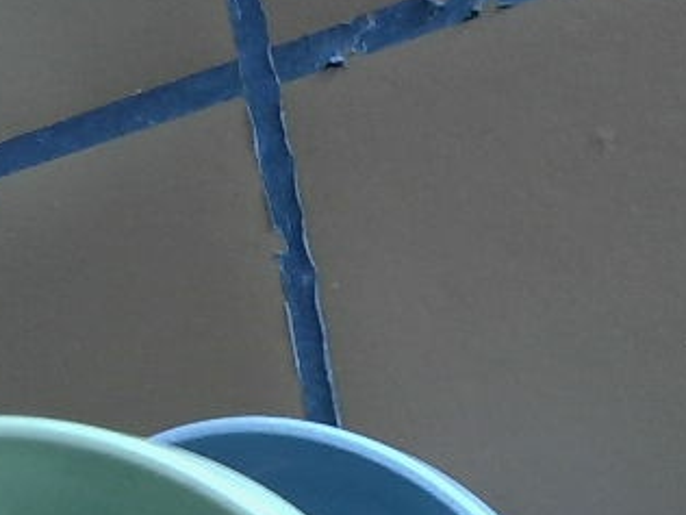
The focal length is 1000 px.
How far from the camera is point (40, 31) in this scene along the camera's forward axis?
0.951 ft

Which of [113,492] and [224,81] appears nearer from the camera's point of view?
[113,492]

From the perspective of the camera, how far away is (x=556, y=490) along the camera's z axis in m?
0.225

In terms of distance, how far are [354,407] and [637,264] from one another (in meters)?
0.076

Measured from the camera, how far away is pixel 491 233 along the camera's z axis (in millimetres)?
235

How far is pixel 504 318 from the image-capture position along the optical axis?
0.233 meters

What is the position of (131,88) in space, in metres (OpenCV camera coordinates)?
(-0.057, -0.046, 0.277)

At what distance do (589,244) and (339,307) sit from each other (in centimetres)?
6.3

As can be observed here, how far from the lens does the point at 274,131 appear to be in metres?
0.259

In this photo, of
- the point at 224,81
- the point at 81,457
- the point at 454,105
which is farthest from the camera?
the point at 224,81

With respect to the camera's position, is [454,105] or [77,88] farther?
[77,88]

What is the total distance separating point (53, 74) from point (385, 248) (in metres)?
0.111

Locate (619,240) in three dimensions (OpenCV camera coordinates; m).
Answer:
(0.062, -0.004, 0.224)

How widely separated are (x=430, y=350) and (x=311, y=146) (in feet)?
0.197

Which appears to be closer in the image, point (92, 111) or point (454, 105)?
point (454, 105)

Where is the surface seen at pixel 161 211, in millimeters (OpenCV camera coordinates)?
(-48, -12, 271)

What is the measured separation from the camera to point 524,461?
22.8 centimetres

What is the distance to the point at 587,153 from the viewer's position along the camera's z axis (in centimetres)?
22.8

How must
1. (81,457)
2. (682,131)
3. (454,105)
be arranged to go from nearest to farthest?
(81,457) < (682,131) < (454,105)

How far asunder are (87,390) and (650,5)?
0.174m

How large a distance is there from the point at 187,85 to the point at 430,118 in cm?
6.9

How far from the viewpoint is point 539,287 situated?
0.230 m

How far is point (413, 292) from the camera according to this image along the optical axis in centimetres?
24.2
